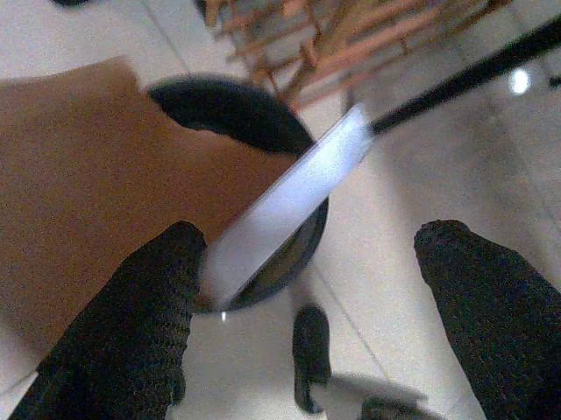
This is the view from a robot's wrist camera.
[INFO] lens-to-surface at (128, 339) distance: 6.0 cm
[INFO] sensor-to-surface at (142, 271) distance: 7.2 cm
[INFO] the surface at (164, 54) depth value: 55.9 cm
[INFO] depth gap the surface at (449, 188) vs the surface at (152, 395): 61.3 cm
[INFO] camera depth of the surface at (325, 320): 59.3 cm
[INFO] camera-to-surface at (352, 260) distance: 62.3 cm
